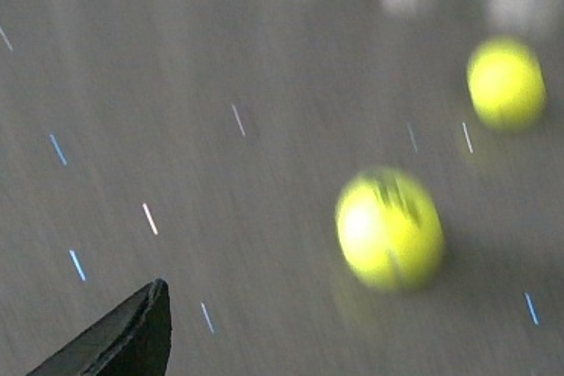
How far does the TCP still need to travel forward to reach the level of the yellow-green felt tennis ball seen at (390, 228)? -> 0.233 metres
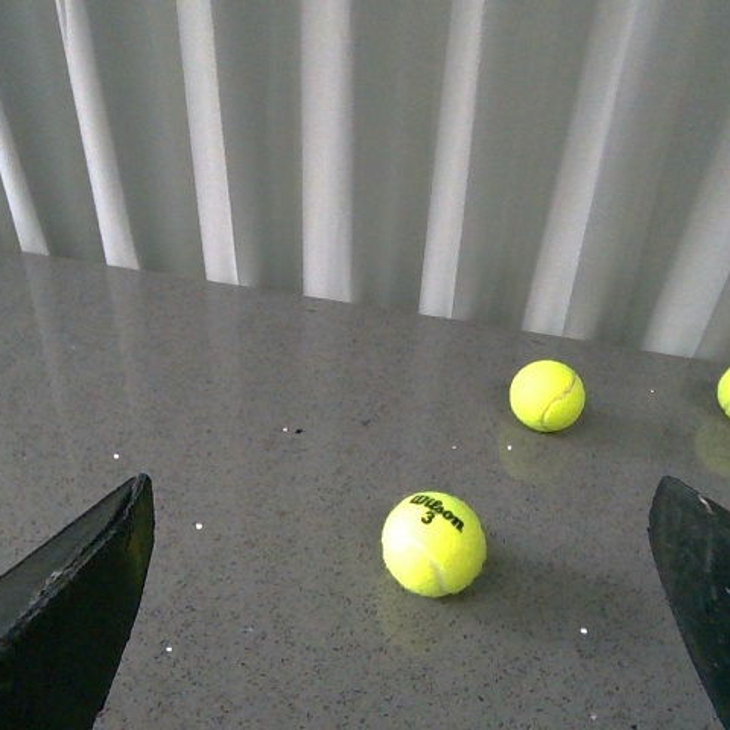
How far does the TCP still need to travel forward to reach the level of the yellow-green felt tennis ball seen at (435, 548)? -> 0.194 metres
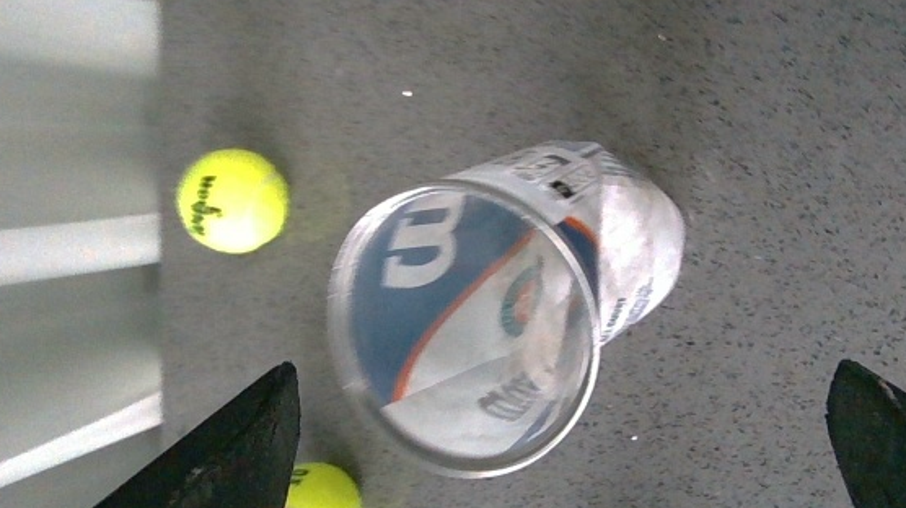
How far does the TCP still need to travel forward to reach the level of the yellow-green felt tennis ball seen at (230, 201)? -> 0.289 metres
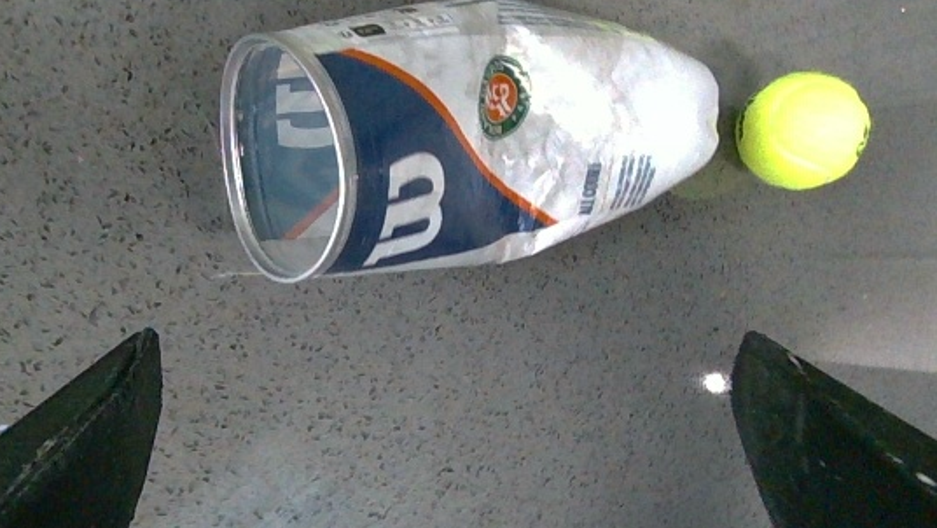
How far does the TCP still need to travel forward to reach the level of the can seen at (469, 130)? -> 0.113 metres
